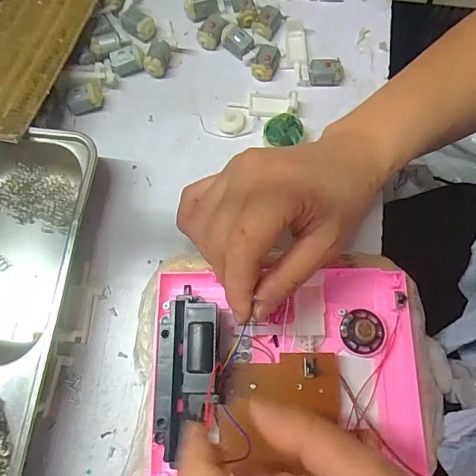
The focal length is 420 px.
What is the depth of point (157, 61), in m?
0.352
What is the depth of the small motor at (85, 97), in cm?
35.1
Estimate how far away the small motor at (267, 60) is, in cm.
36.0
